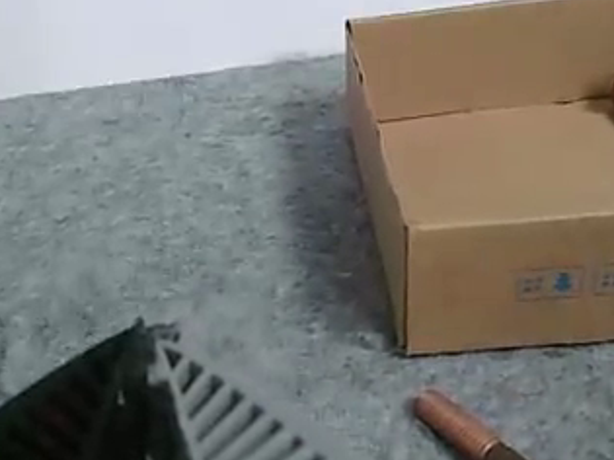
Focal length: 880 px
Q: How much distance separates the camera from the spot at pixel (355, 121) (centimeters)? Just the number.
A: 37.2
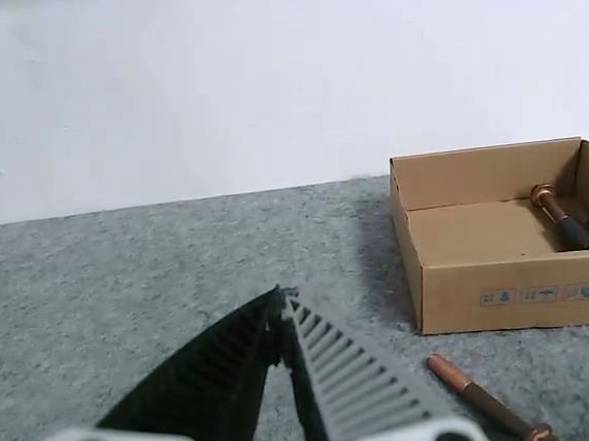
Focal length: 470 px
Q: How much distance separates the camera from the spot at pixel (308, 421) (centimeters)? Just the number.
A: 9.1
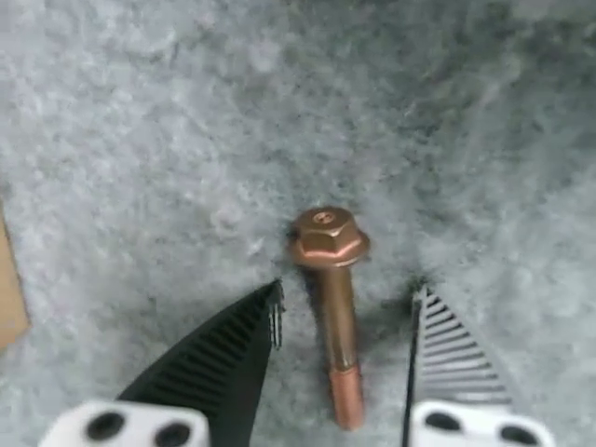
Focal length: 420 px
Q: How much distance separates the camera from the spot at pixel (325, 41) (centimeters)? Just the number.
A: 9.6
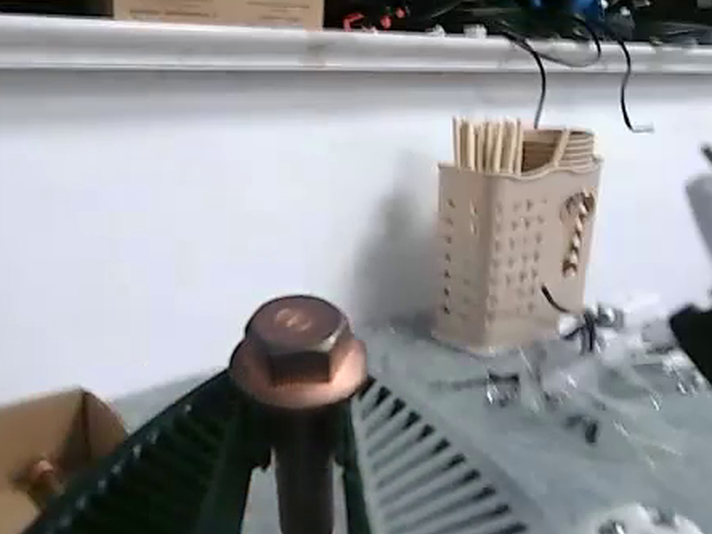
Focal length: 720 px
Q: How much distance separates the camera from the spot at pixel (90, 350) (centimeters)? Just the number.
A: 51.0
